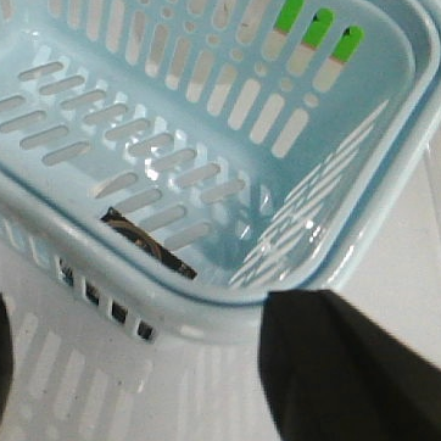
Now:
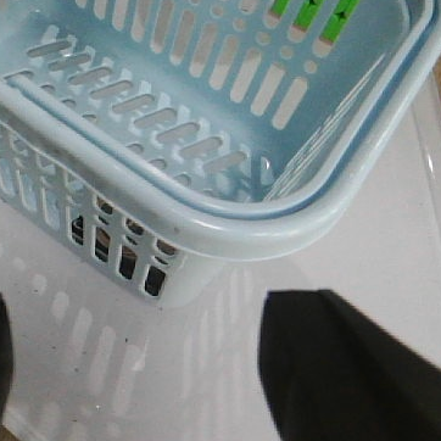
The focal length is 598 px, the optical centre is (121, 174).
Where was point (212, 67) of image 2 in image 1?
[210, 93]
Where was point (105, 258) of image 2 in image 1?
[96, 303]
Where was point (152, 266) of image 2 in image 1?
[143, 321]
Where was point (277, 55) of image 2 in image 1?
[276, 86]
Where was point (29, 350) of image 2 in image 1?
[20, 396]
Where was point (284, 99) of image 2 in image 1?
[283, 128]
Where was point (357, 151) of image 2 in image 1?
[354, 227]
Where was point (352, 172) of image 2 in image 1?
[348, 252]
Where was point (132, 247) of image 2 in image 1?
[121, 305]
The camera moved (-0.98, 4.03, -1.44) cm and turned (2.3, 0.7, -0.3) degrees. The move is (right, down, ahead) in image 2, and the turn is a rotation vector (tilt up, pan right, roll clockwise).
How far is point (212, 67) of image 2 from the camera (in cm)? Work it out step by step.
In image 1: (210, 93)
Lens distortion: small
Corrected for the turn = (210, 93) rotated by (-2.3, -0.7, 0.3) degrees = (203, 118)
Shift in y = 118 - 67 = 51 px
Pixels from centre = 118 - 174 = -56 px
Depth = (focal length * move down - pixels from centre * move ahead) / shift = (598 * 4.03 - (-56) * (-1.44)) / 51 = (2409.94 - 80.64) / 51 = 2329.3 / 51 = 45.7 cm
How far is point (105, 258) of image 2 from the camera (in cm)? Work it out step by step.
In image 1: (96, 303)
Lens distortion: small
Corrected for the turn = (96, 303) rotated by (-2.3, -0.7, 0.3) degrees = (88, 328)
Shift in y = 328 - 258 = 70 px
Pixels from centre = 328 - 174 = 154 px
Depth = (focal length * move down - pixels from centre * move ahead) / shift = (598 * 4.03 - 154 * (-1.44)) / 70 = (2409.94 - (-221.76)) / 70 = 2631.7 / 70 = 37.6 cm
